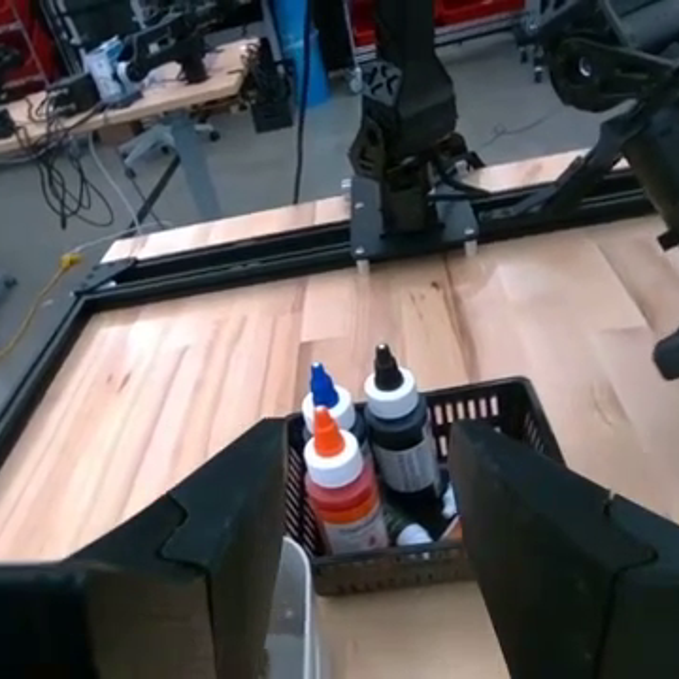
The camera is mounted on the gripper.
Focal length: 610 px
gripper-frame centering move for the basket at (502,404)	right: 10.2 cm and down: 10.5 cm
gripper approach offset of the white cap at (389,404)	19.1 cm
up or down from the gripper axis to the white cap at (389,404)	down
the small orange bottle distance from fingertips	18.9 cm
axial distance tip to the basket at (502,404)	23.9 cm
